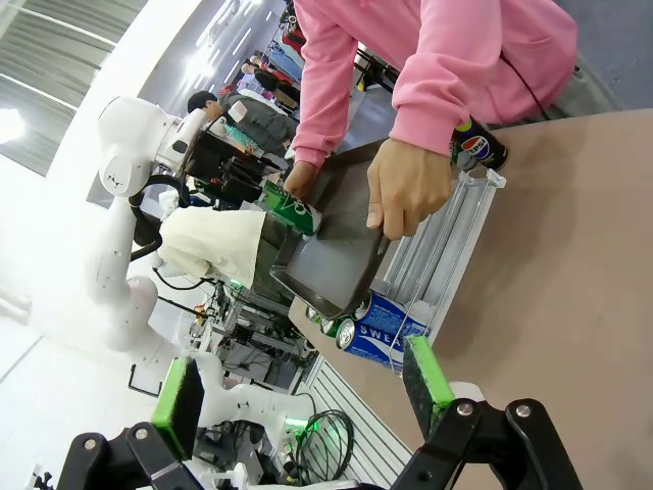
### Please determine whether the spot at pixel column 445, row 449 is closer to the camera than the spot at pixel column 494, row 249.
yes

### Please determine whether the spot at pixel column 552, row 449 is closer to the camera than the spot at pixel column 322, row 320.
yes

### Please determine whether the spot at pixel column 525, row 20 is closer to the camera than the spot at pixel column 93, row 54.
yes

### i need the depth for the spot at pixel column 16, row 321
338.9 cm

